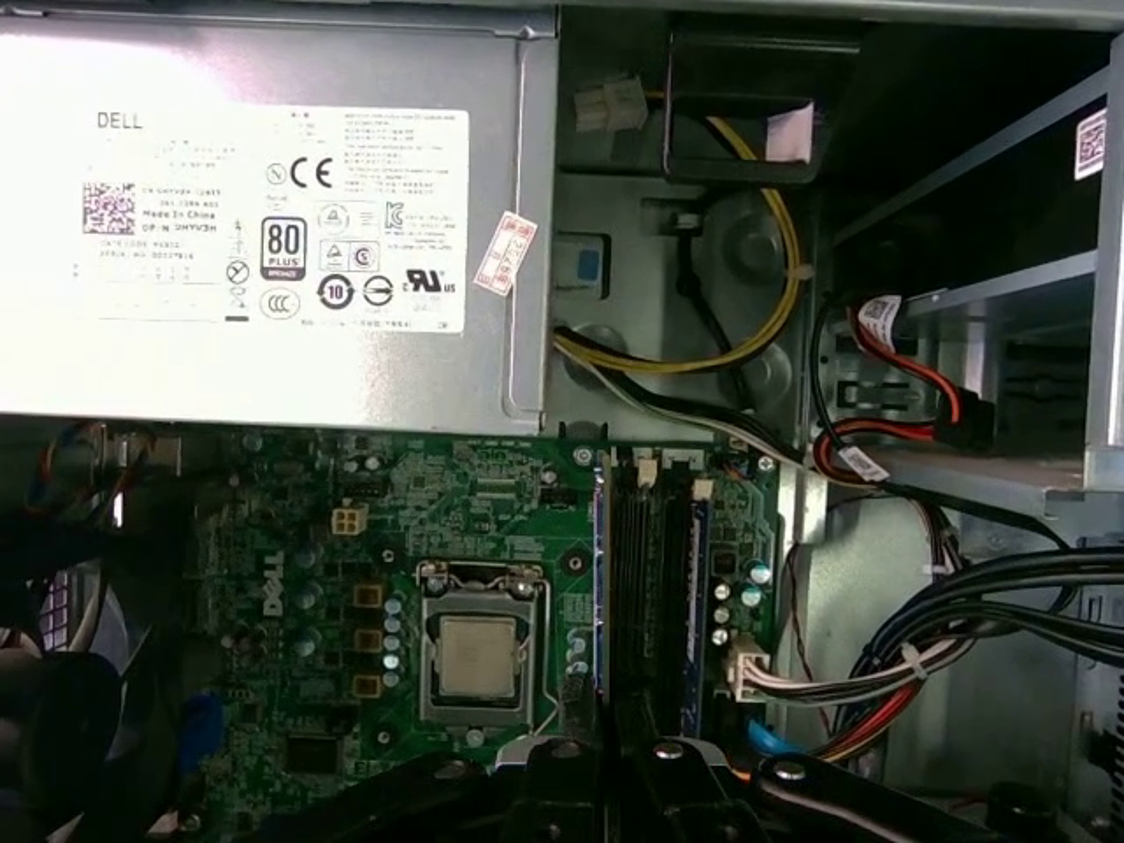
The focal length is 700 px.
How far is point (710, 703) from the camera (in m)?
0.272
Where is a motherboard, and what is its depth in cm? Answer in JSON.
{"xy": [411, 596], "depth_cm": 27.9}
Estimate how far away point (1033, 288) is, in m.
0.160
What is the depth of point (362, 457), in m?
0.277
